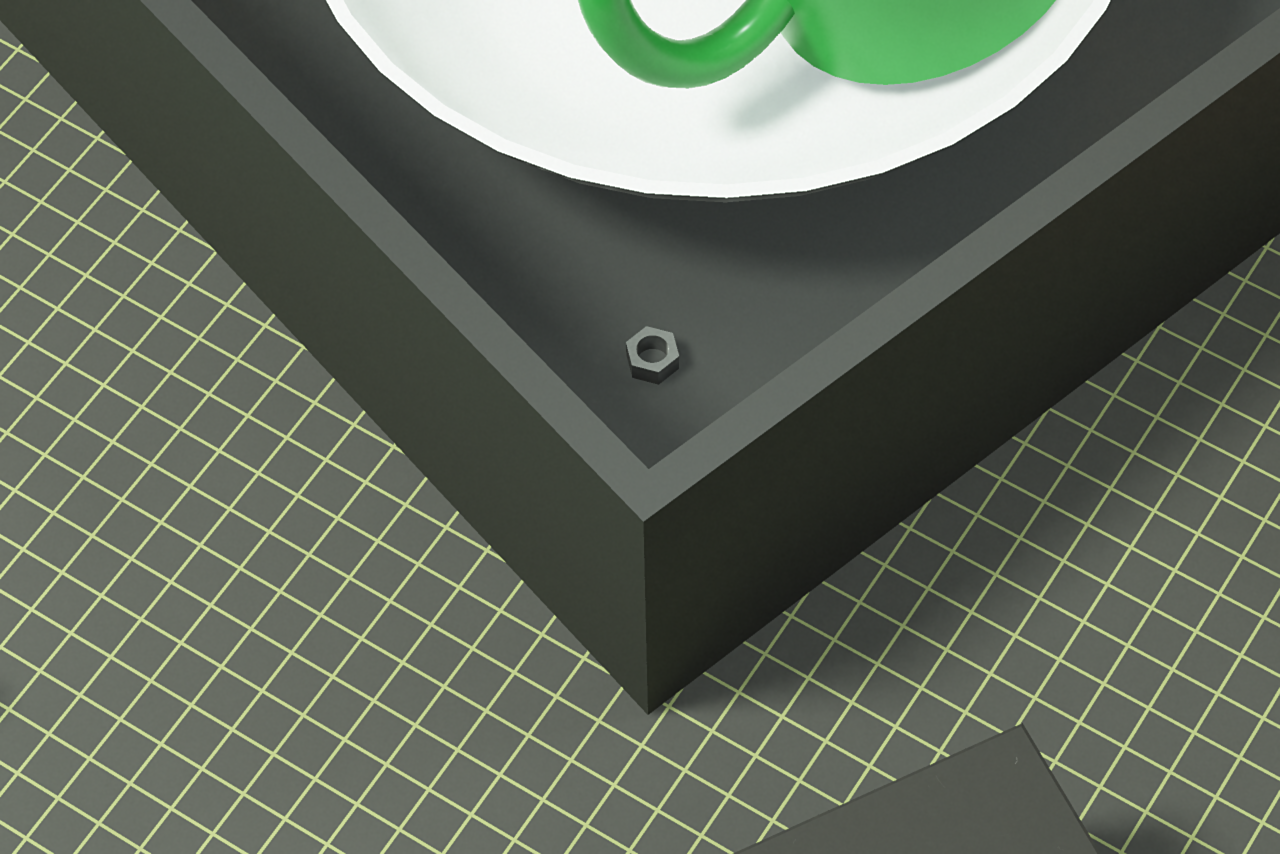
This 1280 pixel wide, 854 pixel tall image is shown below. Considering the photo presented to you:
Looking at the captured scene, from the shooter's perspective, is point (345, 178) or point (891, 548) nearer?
point (345, 178)

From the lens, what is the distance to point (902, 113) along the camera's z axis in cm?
66.9

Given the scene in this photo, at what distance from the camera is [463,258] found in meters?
0.67

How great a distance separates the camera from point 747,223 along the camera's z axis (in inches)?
26.39

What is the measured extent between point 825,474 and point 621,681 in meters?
0.06

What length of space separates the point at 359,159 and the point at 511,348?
4.84 inches

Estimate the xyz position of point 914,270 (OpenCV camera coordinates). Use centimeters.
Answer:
(5.6, -3.2, 66.4)

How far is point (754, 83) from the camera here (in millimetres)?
684

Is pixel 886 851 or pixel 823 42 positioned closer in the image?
pixel 886 851

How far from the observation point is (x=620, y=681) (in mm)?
618

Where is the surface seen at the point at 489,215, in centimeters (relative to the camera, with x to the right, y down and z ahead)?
(-3.1, -4.4, 67.2)

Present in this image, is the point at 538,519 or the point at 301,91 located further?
the point at 301,91

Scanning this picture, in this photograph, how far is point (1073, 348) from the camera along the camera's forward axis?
2.085 ft

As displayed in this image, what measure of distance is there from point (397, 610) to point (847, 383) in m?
0.11

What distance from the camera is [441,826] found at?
0.60 meters

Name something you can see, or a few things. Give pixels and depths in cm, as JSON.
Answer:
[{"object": "nut", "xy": [652, 342], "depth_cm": 65.3}]

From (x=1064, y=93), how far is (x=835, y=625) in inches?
5.30

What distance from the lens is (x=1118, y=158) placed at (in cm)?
59.0
